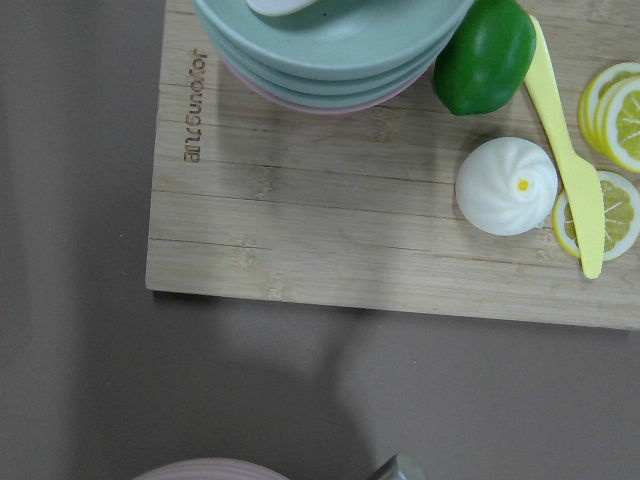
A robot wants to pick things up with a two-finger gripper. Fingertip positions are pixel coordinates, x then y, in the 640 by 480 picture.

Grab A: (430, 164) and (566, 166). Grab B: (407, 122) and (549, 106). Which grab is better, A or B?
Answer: A

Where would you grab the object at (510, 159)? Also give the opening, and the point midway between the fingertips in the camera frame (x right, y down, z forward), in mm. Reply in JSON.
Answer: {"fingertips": [[492, 123], [503, 249]], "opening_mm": 79, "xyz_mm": [110, -32, 289]}

